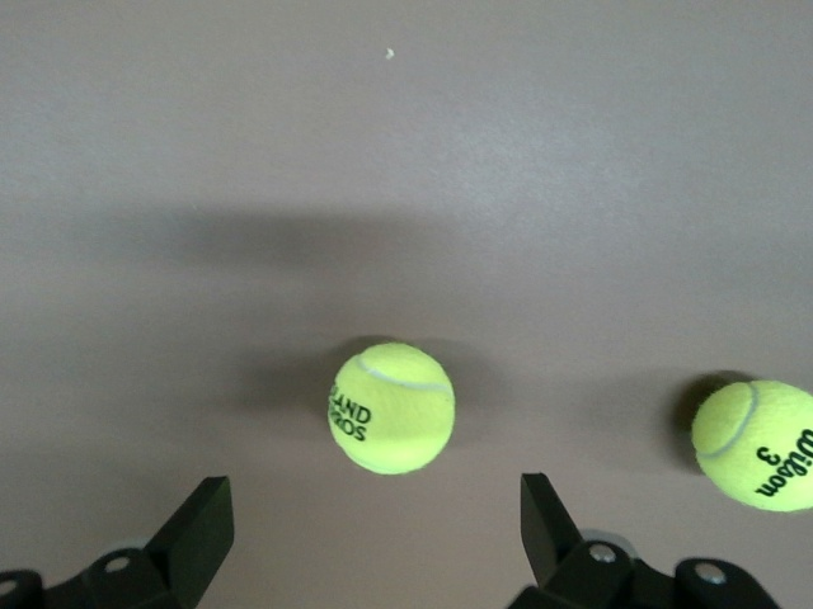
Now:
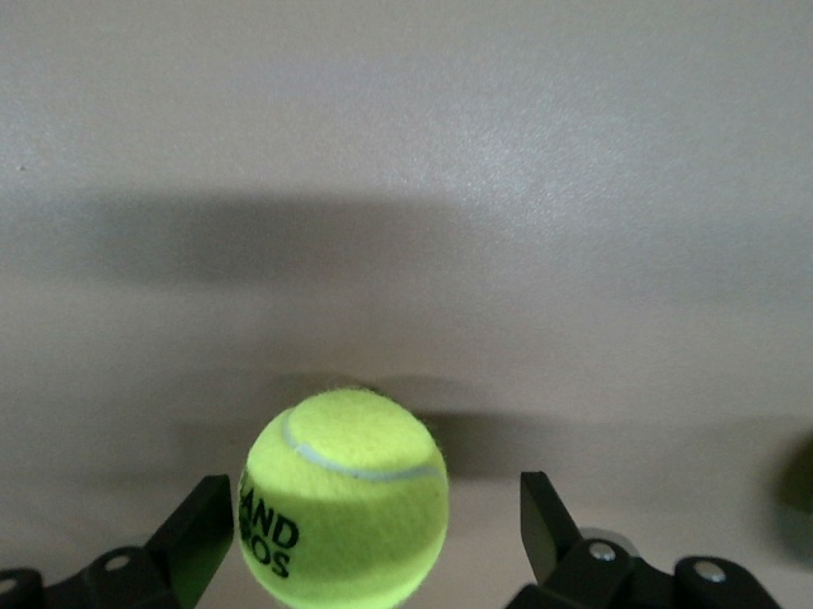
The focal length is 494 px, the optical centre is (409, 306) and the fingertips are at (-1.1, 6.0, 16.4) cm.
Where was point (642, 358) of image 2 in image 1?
[580, 328]
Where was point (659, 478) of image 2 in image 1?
[593, 409]
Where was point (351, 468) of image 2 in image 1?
[400, 381]
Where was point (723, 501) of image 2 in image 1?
[636, 425]
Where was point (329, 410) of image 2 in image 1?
[385, 351]
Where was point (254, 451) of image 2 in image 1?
[341, 374]
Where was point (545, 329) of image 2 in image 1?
[517, 309]
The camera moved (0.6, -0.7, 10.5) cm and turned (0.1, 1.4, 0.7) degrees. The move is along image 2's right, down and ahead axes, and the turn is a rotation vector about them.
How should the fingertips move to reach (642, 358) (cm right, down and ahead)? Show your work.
Match in image 1: (580, 328)
Lens distortion: small
With the camera's turn undone = (580, 328) rotated by (-0.1, -1.4, -0.7) degrees = (567, 327)
Disparity in x = 567 - 642 = -75 px
Pixels from centre = 567 - 409 = 158 px
Depth = (focal length * move right - pixels from centre * move ahead) / disparity = (494 * 0.6 - 158 * 10.5) / (-75) = (296.4 - 1659) / (-75) = -1362.6 / (-75) = 18.2 cm
Right of the camera = (x - centre x) * depth / focal length = (642 - 409) * 18.2 / 494 = 8.6 cm
Down from the camera = (y - centre y) * depth / focal length = (358 - 306) * 18.2 / 494 = 1.9 cm
Offset = (right, down, depth) - fingertips = (8.6, 1.9, 18.2) - (-1.1, 6.0, 16.4) = (9.7, -4.1, 1.8) cm
Between the fingers? no
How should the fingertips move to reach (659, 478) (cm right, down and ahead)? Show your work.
Match in image 1: (593, 409)
Lens distortion: small
With the camera's turn undone = (593, 409) rotated by (-0.1, -1.4, -0.7) degrees = (581, 407)
Disparity in x = 581 - 659 = -78 px
Pixels from centre = 581 - 409 = 172 px
Depth = (focal length * move right - pixels from centre * move ahead) / disparity = (494 * 0.6 - 172 * 10.5) / (-78) = (296.4 - 1806) / (-78) = -1509.6 / (-78) = 19.4 cm
Right of the camera: about 10.0 cm
Down from the camera: about 6.9 cm
Offset = (right, down, depth) - fingertips = (10.0, 6.9, 19.4) - (-1.1, 6.0, 16.4) = (11.1, 0.9, 3.0) cm
Between the fingers? no
